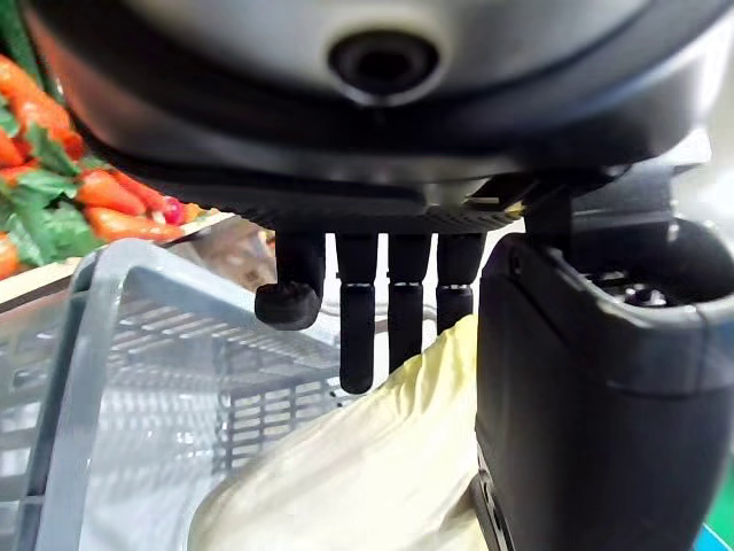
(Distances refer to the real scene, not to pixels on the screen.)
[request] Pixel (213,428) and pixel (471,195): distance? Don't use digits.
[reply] four hundred thirty millimetres
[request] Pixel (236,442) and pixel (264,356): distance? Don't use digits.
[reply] one hundred twenty-seven millimetres
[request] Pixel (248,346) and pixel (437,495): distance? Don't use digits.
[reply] two hundred fifty-seven millimetres
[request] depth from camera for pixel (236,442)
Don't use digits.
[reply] four hundred one millimetres
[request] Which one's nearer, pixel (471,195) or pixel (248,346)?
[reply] pixel (471,195)
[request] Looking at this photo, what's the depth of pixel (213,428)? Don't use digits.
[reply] three hundred ninety-six millimetres
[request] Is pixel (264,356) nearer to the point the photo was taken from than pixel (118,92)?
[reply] no
